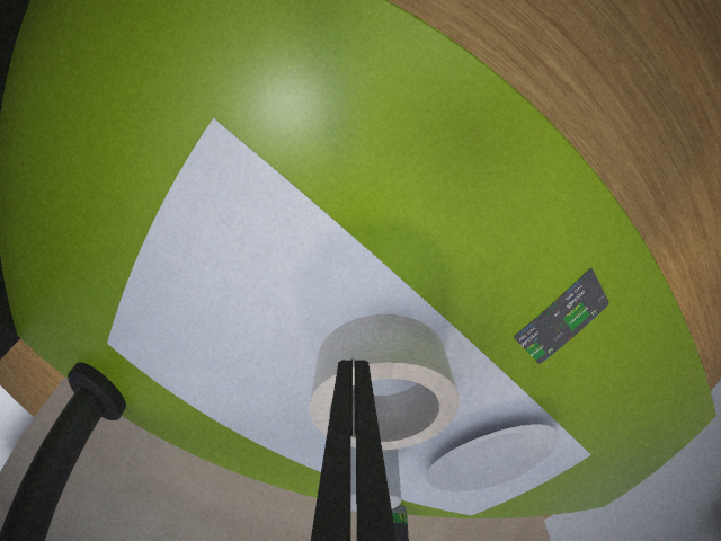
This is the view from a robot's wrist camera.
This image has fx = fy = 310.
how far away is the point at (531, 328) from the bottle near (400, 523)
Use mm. Somewhere around 379 mm.
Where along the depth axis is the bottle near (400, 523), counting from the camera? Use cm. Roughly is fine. 37 cm.
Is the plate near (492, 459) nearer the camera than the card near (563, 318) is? No.
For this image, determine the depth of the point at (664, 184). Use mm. It's about 872 mm away.
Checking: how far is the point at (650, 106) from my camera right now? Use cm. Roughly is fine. Approximately 73 cm.
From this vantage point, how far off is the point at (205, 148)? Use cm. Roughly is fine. Estimated at 16 cm.
